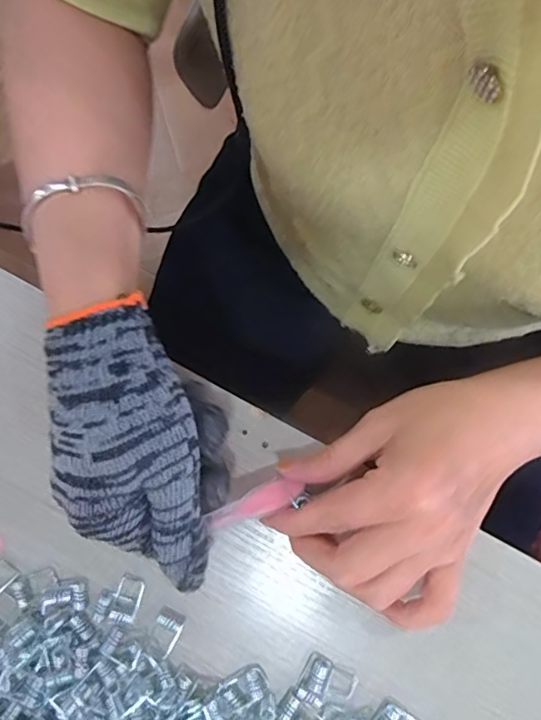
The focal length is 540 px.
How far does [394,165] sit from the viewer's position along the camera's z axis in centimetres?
23.0

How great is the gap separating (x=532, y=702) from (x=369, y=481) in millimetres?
155

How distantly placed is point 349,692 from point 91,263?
250mm

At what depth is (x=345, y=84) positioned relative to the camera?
208mm

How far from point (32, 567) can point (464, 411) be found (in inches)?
9.50

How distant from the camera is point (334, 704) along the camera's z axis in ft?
0.91

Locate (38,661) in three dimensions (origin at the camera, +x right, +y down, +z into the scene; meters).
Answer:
(-0.118, 0.154, 0.274)

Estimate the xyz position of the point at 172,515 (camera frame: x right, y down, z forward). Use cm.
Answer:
(-4.2, 6.7, 23.3)

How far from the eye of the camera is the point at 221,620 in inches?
11.35

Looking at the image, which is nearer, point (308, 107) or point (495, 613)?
point (308, 107)

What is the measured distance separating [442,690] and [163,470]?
0.19m

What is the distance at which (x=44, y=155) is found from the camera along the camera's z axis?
256 millimetres

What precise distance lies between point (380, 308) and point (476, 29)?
21.0 cm

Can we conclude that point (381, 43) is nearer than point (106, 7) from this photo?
Yes

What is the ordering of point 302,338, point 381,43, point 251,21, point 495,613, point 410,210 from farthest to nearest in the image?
point 302,338 > point 495,613 > point 410,210 > point 251,21 > point 381,43

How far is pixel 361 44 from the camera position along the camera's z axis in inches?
7.57

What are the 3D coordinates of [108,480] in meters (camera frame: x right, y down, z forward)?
(-0.067, 0.050, 0.224)

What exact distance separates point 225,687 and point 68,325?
0.663 feet

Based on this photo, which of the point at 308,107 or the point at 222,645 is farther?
the point at 222,645

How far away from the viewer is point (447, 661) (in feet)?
0.93

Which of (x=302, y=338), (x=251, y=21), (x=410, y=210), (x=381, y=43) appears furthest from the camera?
(x=302, y=338)

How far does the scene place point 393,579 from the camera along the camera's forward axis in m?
0.25

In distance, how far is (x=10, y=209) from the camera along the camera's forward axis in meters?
1.13
